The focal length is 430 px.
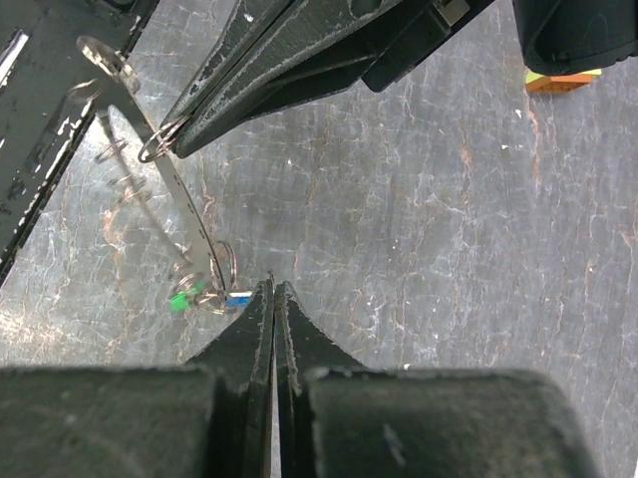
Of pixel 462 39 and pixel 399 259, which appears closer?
pixel 399 259

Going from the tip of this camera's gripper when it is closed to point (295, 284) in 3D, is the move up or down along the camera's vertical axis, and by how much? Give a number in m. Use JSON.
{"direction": "down", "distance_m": 0.023}

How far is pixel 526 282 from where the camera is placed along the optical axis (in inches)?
19.61

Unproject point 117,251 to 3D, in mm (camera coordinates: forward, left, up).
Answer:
(326, 160, -10)

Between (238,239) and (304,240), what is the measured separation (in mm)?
61

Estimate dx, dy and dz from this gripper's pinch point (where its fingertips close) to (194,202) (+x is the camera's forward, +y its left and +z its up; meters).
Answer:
(0.205, 0.089, 0.048)

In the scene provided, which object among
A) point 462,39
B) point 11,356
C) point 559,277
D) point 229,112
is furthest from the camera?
point 559,277

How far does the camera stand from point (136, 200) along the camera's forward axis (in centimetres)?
33.5

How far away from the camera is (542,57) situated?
0.655ft

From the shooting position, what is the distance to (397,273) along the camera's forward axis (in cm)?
43.0

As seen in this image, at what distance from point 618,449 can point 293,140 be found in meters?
0.53

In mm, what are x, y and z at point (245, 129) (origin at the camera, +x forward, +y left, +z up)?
(376, 65, 96)

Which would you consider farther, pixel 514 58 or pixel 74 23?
pixel 514 58

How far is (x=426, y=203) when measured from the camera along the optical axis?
0.45m

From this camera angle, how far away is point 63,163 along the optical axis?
0.32m

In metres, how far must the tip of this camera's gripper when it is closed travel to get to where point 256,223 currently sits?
0.23

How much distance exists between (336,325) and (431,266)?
119 mm

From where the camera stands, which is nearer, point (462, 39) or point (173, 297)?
point (173, 297)

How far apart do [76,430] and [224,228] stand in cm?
34.0

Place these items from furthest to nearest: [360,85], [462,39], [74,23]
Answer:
[462,39], [360,85], [74,23]

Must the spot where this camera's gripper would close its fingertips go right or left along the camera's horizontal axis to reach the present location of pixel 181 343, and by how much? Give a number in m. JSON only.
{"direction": "left", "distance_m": 0.096}

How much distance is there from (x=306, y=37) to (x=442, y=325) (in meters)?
0.38

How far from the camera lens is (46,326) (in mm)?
302

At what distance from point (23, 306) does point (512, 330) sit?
0.47 m

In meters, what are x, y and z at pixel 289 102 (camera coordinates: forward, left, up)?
(0.168, 0.012, 0.053)

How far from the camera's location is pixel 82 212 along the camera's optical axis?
12.51 inches

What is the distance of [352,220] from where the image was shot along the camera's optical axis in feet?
1.36
